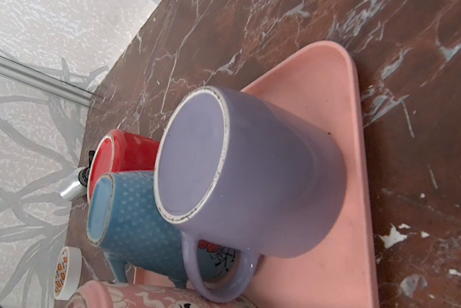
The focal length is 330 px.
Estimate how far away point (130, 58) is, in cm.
62.7
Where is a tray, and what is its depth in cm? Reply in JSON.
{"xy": [313, 294], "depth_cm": 19.8}
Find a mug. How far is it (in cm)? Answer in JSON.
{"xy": [248, 167], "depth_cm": 16.0}
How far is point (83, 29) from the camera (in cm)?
68.3
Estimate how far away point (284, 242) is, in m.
0.196
